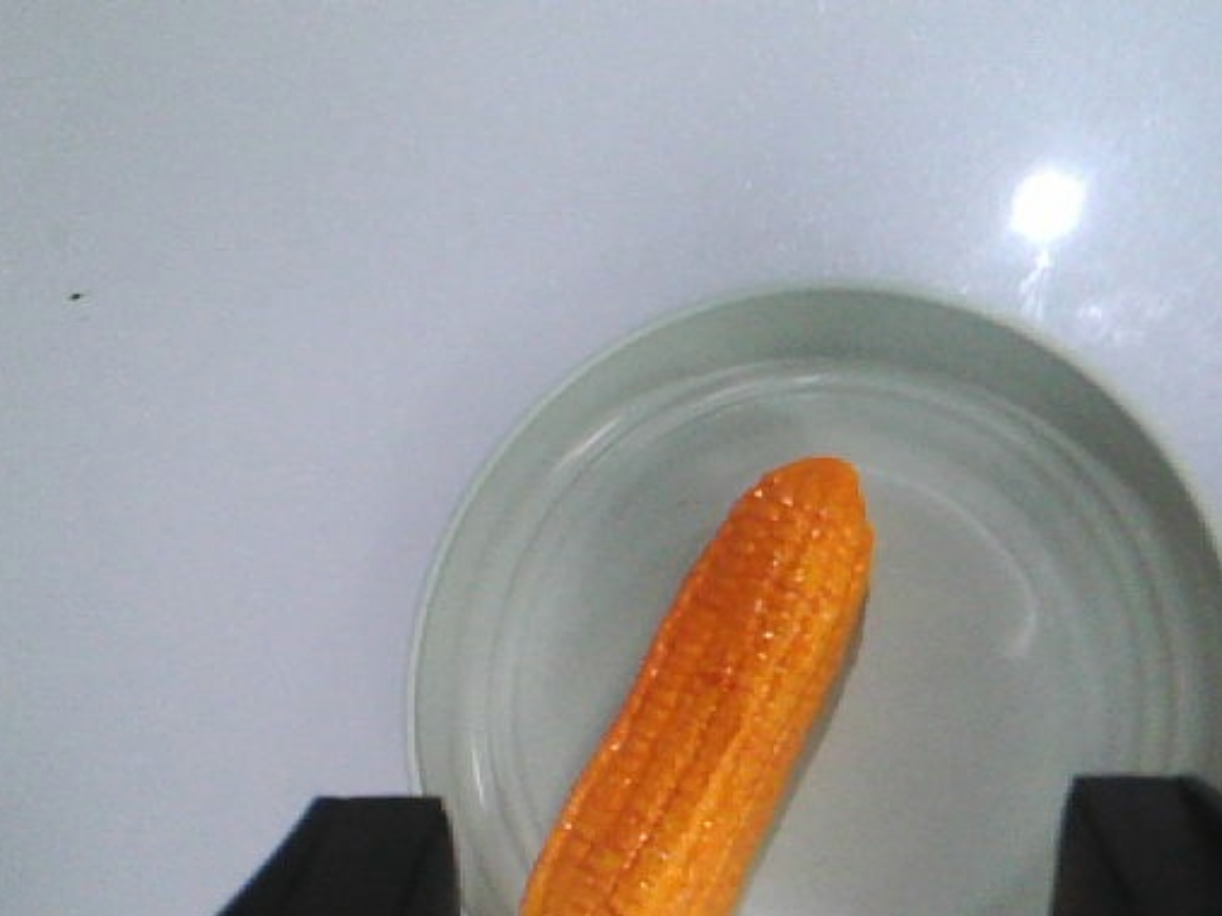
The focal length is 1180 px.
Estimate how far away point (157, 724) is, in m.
0.33
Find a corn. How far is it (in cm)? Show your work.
Location: (664, 825)
Endpoints: (630, 694), (789, 770)
Apparent size = √((789 - 630)² + (770 - 694)²) = 176 px
True size ≈ 4.0 cm
Depth = focal length · true size / apparent size = 1180 · 4.0 / 176 = 26.8 cm
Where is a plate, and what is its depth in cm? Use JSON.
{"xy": [1049, 637], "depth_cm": 28.7}
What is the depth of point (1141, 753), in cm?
27.3
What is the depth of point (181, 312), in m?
0.36
